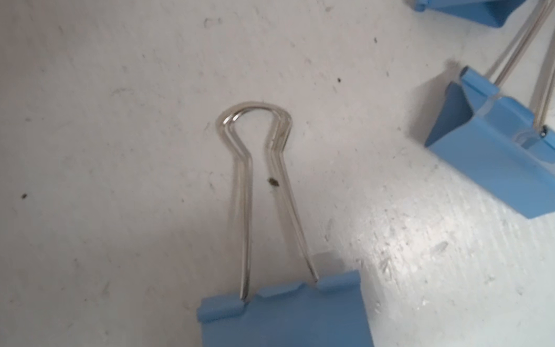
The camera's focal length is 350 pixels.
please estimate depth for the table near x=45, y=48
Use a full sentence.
The depth of the table near x=45, y=48 is 10.8 centimetres.
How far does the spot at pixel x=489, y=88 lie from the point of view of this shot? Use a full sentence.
In this image, the depth of the spot at pixel x=489, y=88 is roughly 10.8 centimetres.
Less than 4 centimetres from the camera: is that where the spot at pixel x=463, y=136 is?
no
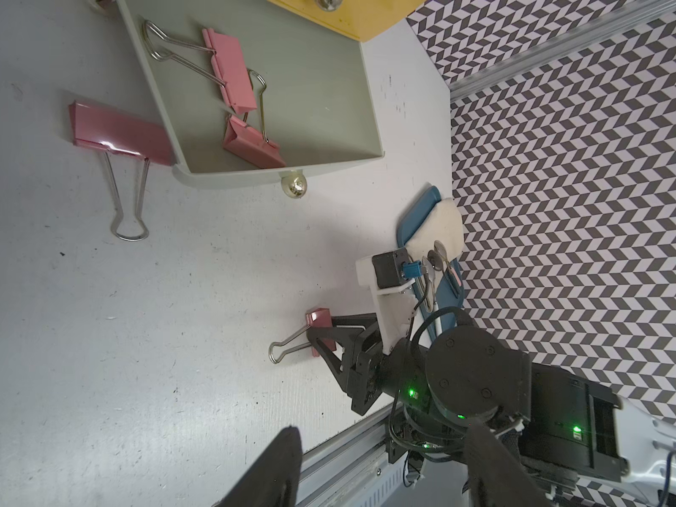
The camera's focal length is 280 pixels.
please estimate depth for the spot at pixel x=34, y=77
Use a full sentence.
The depth of the spot at pixel x=34, y=77 is 20.3 centimetres.
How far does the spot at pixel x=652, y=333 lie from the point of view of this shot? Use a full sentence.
In this image, the depth of the spot at pixel x=652, y=333 is roughly 50.7 centimetres.
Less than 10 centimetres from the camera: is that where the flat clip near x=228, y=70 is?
no
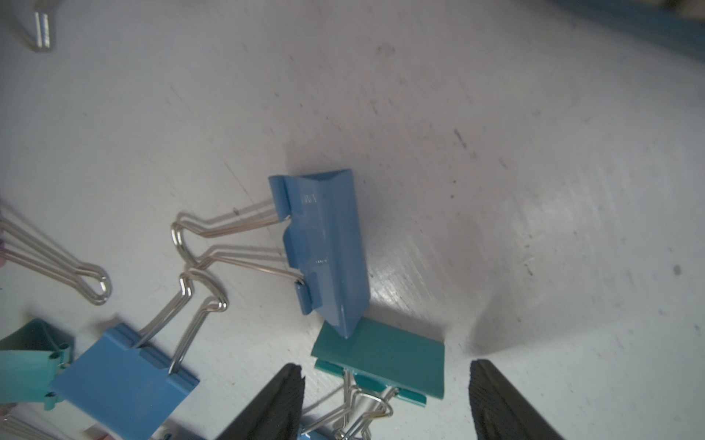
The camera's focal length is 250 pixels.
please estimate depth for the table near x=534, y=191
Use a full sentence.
The depth of the table near x=534, y=191 is 7.1 centimetres.
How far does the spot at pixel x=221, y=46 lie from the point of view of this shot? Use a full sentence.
In this image, the depth of the spot at pixel x=221, y=46 is roughly 7.0 centimetres.
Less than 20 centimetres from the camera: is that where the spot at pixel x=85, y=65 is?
yes
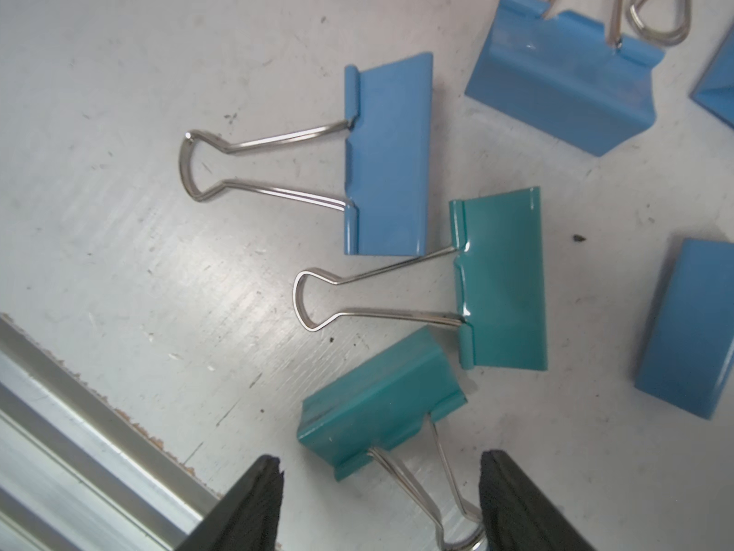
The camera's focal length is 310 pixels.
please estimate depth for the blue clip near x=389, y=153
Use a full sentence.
The depth of the blue clip near x=389, y=153 is 9.1 centimetres.
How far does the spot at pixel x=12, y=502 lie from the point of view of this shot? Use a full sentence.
In this image, the depth of the spot at pixel x=12, y=502 is roughly 9.9 centimetres.
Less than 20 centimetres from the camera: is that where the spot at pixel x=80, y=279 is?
yes
